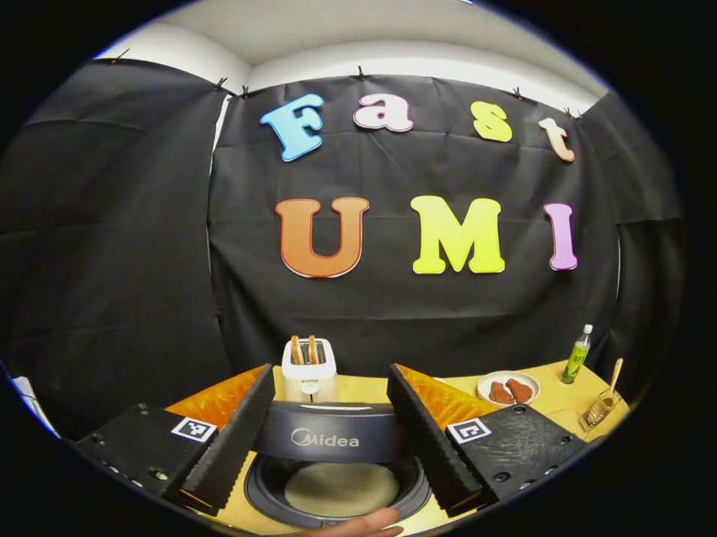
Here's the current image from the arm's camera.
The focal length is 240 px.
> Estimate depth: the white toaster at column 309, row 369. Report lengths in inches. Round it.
18 in.
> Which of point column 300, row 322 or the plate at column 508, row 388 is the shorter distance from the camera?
The plate at column 508, row 388.
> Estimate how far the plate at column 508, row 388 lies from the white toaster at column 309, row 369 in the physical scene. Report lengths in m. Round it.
0.55 m.
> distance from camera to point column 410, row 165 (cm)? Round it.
74 cm.
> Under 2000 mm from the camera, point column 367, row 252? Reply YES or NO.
YES.
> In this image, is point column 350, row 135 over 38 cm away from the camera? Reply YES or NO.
YES.
